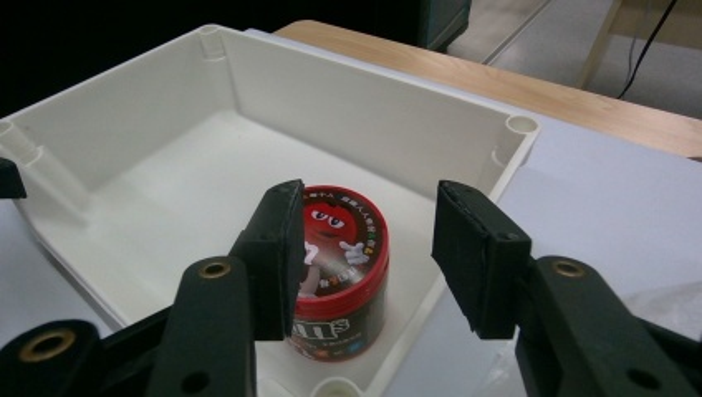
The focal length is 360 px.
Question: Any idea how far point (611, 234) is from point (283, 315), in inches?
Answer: That's roughly 9.9 in.

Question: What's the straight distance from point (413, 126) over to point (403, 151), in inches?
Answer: ~0.9 in

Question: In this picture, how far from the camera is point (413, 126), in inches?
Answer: 9.8 in.

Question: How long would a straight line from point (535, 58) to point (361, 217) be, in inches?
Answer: Best guess: 78.0 in.

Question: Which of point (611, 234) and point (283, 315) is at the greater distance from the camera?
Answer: That's point (611, 234).

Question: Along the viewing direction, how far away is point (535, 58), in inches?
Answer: I'd say 69.9 in.

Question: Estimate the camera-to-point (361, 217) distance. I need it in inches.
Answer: It's about 6.5 in away.

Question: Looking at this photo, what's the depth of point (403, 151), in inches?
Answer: Looks like 10.4 in.

